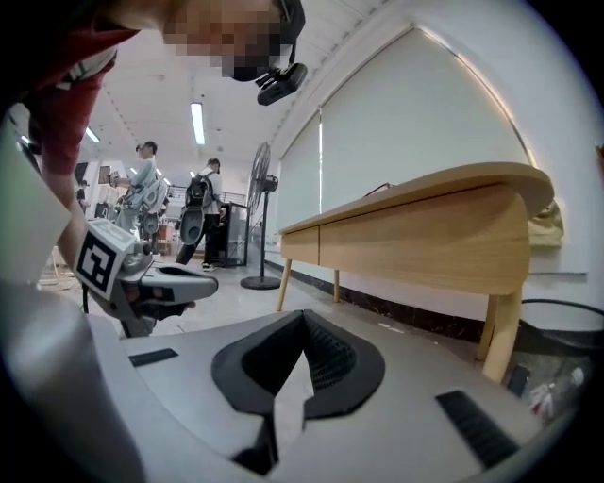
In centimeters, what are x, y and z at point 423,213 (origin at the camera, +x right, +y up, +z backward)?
(16.1, 3.6, -15.9)

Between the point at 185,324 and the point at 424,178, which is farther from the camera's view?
the point at 185,324

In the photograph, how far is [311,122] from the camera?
2012 millimetres

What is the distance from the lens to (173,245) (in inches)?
125.31

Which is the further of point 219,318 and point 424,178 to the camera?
point 219,318

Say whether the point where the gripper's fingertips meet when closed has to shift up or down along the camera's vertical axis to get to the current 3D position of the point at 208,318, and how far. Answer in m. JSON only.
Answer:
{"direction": "down", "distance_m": 0.362}

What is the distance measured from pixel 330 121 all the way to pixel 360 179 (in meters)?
1.128

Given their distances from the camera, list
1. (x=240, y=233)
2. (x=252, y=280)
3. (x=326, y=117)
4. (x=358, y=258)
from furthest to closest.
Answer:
(x=240, y=233), (x=326, y=117), (x=252, y=280), (x=358, y=258)

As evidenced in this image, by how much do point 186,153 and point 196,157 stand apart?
391 millimetres

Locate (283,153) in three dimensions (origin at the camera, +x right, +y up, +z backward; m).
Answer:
(-0.491, 2.068, -3.063)

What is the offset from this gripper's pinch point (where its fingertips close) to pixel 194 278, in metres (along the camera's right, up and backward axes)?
(-0.137, 0.002, -0.052)

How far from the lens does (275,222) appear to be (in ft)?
10.439

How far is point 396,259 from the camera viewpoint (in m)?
0.195

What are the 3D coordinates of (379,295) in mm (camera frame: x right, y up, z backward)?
(433, -318, -734)

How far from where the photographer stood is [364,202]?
224mm

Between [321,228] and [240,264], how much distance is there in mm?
2288

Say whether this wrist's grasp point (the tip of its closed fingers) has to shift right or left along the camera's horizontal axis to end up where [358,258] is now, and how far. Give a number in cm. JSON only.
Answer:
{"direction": "right", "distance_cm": 11.2}

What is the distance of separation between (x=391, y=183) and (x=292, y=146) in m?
2.543

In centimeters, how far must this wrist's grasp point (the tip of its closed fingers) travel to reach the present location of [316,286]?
127.7

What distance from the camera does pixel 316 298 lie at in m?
1.030

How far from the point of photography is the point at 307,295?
1.103 meters

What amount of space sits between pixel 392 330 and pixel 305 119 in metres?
3.006

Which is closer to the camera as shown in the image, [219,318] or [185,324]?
[185,324]

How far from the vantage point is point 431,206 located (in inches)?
5.82

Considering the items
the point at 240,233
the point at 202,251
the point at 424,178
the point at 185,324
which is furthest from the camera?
the point at 202,251

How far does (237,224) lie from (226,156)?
272.0 cm

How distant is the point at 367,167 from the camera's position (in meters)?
1.081
